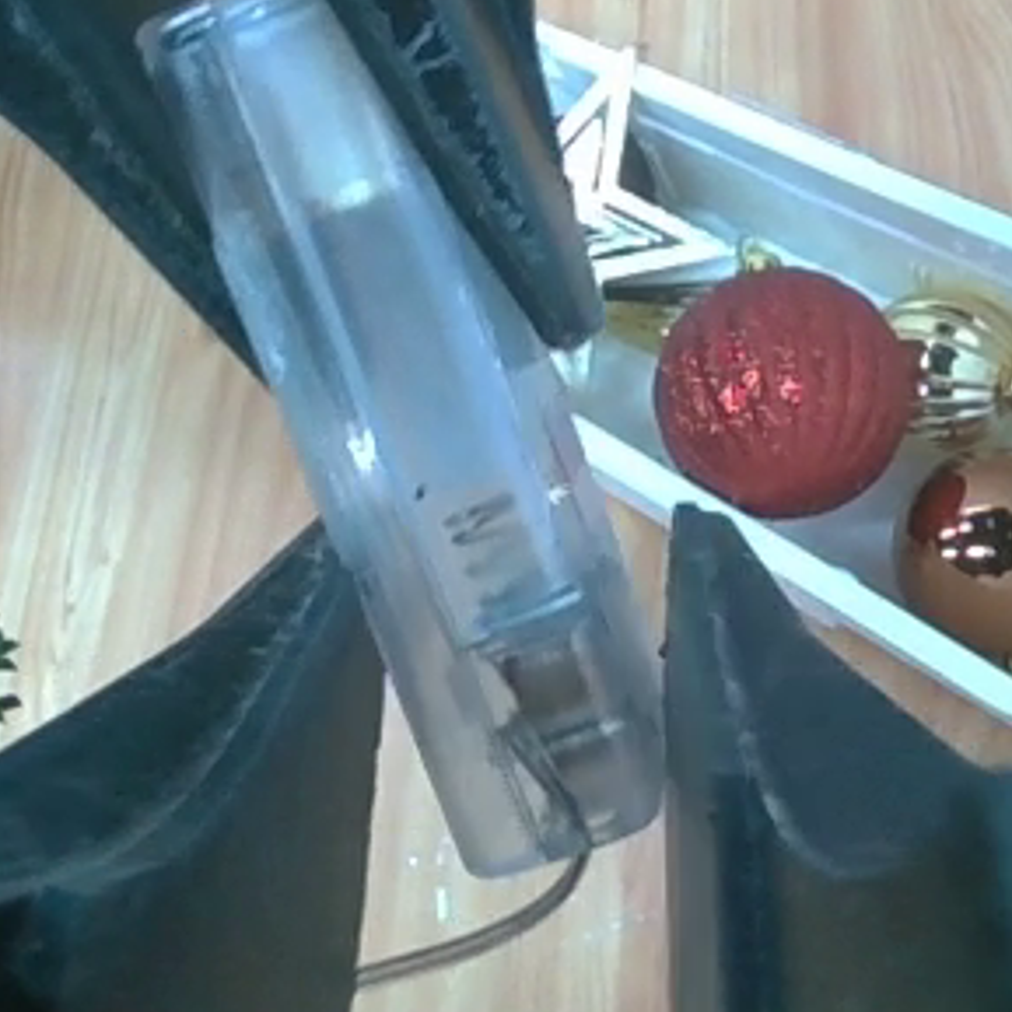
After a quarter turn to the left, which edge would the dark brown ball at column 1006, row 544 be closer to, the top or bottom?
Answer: top
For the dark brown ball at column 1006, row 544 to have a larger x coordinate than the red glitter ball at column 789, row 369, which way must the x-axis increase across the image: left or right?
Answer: right
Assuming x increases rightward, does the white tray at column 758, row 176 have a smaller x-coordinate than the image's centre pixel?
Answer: no
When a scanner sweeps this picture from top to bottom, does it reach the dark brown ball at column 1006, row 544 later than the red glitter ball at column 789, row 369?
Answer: yes
